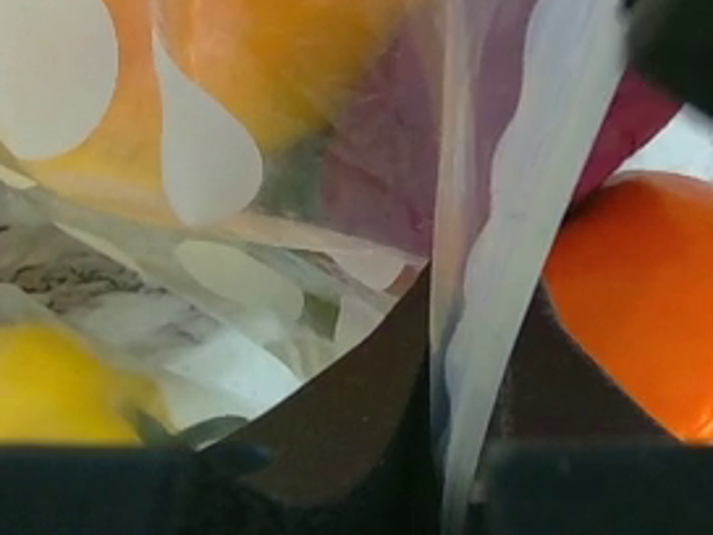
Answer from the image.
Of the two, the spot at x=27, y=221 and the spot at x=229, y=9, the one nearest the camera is the spot at x=229, y=9.
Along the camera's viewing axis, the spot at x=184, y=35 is 159 mm out.
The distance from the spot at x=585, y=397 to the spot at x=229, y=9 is 94 mm.
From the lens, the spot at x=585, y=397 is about 89 mm away.
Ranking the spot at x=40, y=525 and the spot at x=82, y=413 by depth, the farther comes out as the spot at x=82, y=413.
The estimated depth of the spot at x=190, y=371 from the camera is 306 mm.
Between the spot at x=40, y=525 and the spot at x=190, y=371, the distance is 274 mm.
